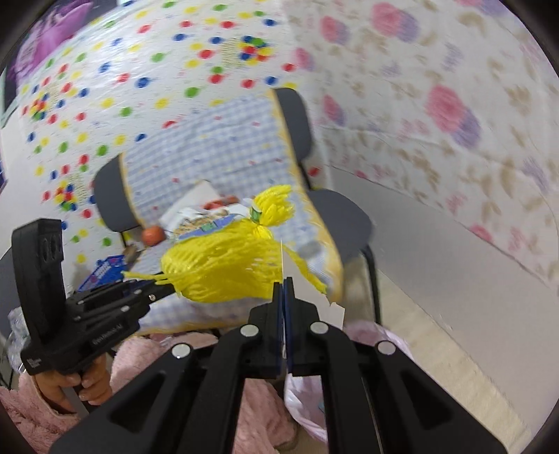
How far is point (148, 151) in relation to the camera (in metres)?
0.584

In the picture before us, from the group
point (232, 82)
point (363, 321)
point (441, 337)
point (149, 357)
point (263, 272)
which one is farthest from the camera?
point (232, 82)

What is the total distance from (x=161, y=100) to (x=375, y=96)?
744mm

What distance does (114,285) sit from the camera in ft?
0.552

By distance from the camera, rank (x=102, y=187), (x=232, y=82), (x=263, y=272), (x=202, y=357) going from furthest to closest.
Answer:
(x=232, y=82)
(x=102, y=187)
(x=263, y=272)
(x=202, y=357)

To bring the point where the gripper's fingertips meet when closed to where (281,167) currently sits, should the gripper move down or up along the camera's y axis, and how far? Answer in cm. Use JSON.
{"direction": "up", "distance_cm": 24.9}

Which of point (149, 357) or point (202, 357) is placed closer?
point (202, 357)

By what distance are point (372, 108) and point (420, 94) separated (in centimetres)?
19.8

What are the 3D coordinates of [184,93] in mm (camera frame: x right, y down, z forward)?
(-356, -542, 631)

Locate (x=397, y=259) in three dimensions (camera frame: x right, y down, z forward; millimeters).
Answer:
(452, 91, 728)

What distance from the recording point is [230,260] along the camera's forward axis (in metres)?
0.151

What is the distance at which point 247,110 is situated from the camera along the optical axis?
589 mm

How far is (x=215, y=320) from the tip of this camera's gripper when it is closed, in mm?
312

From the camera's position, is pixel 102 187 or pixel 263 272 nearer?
pixel 263 272

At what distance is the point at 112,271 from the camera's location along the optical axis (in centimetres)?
52.7

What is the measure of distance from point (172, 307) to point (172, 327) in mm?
51

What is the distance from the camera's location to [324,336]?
7.3 cm

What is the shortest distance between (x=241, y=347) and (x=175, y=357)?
0.024 m

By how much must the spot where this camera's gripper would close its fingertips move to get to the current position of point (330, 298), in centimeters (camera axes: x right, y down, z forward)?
(9.9, 8.5, 26.8)

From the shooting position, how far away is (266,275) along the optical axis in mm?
157

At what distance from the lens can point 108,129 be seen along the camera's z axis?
0.571 meters

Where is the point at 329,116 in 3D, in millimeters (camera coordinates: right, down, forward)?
(205, -476, 751)

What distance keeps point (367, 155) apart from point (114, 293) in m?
0.765

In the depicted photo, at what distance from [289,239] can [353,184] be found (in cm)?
52.4

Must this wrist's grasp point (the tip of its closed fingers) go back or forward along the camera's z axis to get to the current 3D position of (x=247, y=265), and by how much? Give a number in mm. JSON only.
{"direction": "forward", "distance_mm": 26}

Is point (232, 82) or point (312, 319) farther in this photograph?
point (232, 82)

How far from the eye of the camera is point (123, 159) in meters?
0.588
